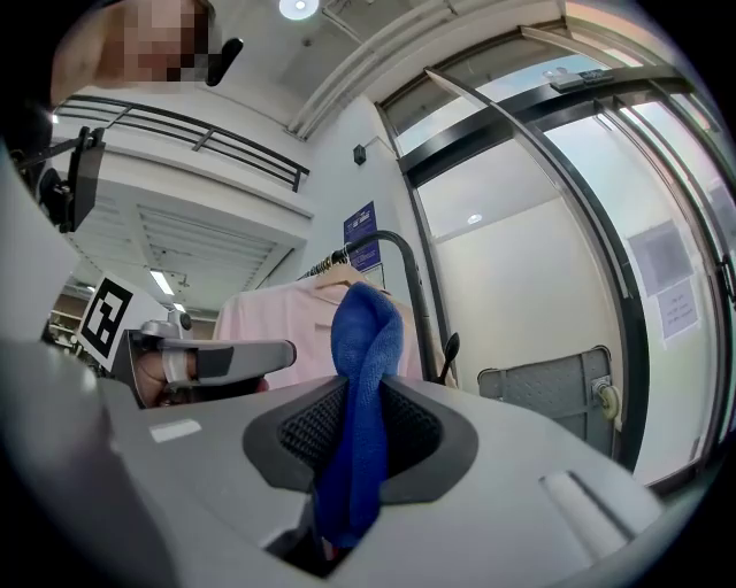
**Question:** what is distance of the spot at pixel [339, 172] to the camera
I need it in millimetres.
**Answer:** About 1473 millimetres

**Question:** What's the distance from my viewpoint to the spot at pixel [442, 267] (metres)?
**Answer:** About 1.036 metres

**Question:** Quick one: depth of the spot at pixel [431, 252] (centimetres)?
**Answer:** About 102.8 centimetres

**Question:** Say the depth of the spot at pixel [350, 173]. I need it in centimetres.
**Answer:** About 133.3 centimetres

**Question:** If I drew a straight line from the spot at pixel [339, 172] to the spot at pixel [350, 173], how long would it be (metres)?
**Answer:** About 0.221 metres

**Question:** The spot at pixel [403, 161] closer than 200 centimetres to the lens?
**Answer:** Yes

